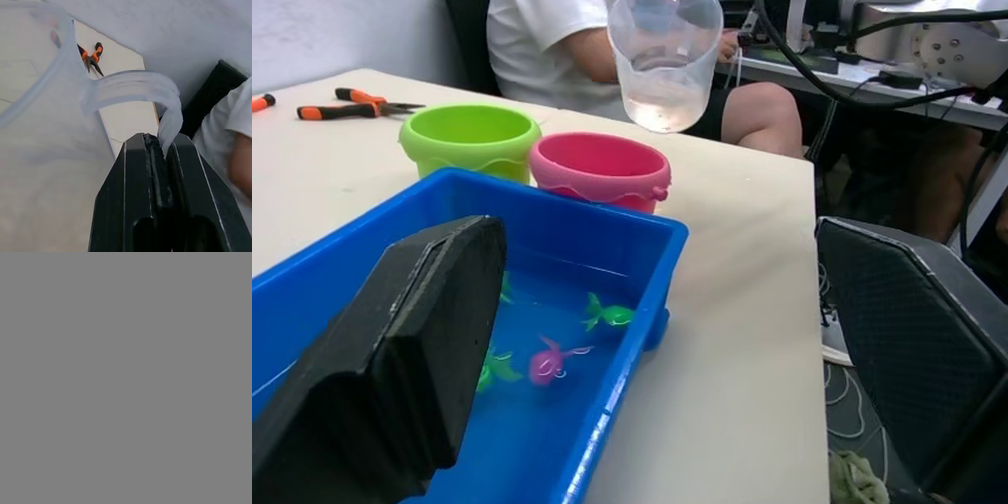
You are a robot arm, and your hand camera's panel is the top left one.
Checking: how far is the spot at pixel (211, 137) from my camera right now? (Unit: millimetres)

Around 614 millimetres.

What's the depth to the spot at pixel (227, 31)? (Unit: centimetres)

Around 66.6 centimetres.

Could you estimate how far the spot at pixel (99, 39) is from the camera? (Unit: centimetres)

Around 59.4 centimetres.

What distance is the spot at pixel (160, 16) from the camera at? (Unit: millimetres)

Around 596 millimetres.

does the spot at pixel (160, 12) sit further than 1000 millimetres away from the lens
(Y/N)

N.

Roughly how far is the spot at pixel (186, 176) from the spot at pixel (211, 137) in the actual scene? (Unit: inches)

Around 23.1 inches.

